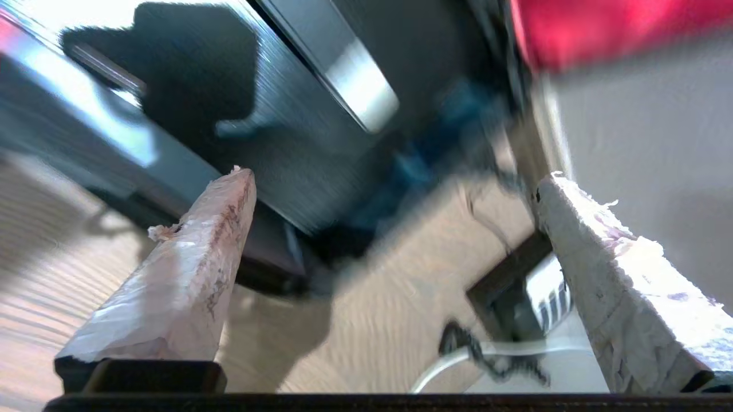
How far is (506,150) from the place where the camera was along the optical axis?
18.96 inches

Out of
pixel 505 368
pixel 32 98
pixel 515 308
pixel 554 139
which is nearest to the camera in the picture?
pixel 32 98

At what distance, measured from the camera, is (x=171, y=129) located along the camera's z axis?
0.170 m

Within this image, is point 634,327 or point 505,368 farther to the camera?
point 505,368

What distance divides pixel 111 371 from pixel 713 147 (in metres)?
0.376

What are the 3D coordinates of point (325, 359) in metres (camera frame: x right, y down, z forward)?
(-0.057, 0.203, 0.492)

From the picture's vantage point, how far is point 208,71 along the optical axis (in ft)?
0.554

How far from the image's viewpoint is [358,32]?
0.189 metres

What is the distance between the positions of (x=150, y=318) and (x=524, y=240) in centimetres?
58.5

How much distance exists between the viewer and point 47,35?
0.459 ft

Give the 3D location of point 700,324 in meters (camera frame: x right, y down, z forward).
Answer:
(0.063, 0.022, 0.070)

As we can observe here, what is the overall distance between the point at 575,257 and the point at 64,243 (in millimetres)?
366

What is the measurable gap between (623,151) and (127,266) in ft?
1.541

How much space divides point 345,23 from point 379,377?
51.2 centimetres

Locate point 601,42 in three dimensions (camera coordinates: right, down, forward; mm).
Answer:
(130, -92, 204)

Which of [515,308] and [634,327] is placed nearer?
[634,327]

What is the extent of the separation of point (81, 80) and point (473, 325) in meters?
0.593

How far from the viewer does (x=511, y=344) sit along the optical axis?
568mm

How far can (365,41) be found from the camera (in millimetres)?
193

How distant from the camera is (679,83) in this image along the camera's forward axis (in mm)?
261

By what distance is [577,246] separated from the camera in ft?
0.330

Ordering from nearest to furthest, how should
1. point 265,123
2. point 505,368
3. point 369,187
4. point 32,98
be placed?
point 32,98 < point 265,123 < point 369,187 < point 505,368

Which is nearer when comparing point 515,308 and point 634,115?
point 634,115
